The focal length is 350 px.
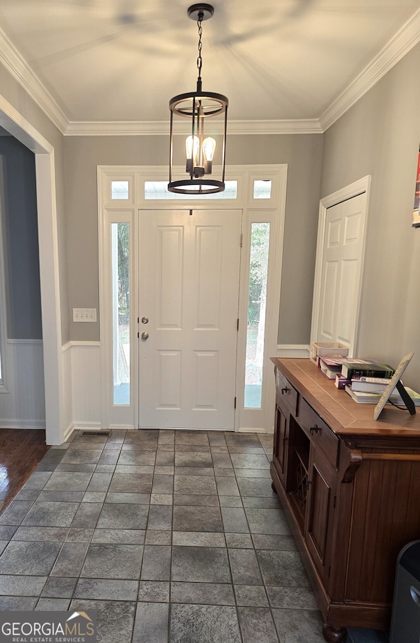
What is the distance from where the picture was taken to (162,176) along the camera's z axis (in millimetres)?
3068

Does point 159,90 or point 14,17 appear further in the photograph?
point 159,90

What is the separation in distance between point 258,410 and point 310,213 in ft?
6.05

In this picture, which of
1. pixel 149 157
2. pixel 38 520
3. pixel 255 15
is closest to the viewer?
pixel 255 15

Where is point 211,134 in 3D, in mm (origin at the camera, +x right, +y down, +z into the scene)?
(14, -1576, 2979)

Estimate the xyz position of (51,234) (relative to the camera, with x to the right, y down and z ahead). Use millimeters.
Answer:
(-1267, -698, 2826)

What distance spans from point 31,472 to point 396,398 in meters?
2.52

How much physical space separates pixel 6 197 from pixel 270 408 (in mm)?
3017

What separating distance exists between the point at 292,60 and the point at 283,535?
9.12ft

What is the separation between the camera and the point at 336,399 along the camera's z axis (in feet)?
5.22

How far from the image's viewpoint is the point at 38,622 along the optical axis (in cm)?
147

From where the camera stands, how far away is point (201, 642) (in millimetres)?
1419

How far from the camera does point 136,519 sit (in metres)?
2.13

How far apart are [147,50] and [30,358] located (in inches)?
103

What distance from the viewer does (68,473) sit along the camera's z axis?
260cm

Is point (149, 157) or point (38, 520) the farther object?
point (149, 157)

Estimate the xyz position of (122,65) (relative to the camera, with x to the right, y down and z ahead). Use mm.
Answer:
(-533, -1560, 2148)

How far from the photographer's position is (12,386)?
331cm

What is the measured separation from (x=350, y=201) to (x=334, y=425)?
1722 millimetres

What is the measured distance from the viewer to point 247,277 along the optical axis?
10.4 feet

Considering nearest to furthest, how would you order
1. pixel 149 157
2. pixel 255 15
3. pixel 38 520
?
pixel 255 15
pixel 38 520
pixel 149 157

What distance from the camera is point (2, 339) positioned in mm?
3270
